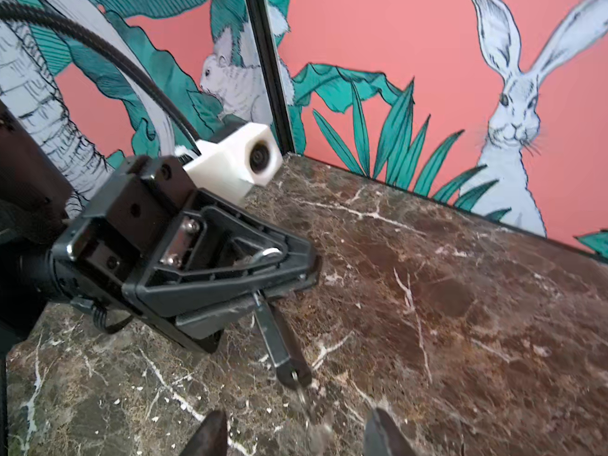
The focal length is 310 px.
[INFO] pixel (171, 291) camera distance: 0.14m
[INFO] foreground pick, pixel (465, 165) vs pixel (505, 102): pixel (505, 102)
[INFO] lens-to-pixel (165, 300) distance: 0.14m
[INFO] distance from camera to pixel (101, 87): 0.57m
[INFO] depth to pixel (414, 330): 0.39m
